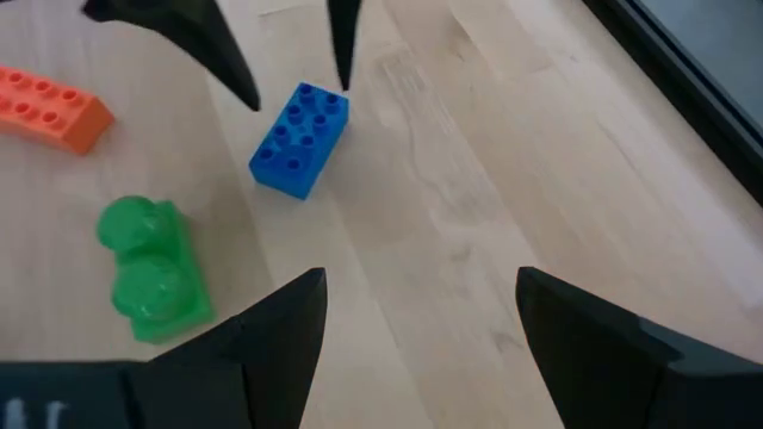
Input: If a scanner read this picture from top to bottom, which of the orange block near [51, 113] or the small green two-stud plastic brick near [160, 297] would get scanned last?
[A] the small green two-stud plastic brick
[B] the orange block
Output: [A]
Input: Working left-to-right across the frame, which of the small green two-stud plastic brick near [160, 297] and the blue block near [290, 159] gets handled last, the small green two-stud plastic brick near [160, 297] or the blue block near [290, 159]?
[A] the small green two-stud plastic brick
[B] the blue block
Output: [B]
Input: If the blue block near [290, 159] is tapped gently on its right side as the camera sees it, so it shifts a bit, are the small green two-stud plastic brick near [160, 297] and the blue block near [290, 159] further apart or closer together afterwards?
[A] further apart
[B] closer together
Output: [B]
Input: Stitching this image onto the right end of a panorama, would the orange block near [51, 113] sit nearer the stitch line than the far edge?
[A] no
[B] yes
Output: [B]
